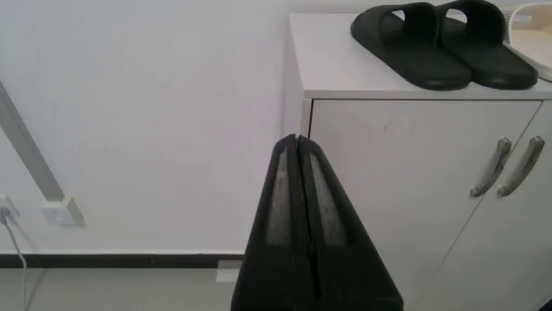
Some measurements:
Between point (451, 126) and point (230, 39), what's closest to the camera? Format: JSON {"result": "point (451, 126)"}
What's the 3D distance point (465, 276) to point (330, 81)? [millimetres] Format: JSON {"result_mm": 519}
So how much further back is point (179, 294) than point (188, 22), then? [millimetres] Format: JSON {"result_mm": 390}
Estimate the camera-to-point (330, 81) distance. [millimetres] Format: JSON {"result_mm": 361}
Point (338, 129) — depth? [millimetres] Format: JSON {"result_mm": 383}
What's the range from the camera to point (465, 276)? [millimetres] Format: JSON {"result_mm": 625}
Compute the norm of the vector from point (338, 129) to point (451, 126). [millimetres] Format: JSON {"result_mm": 142}
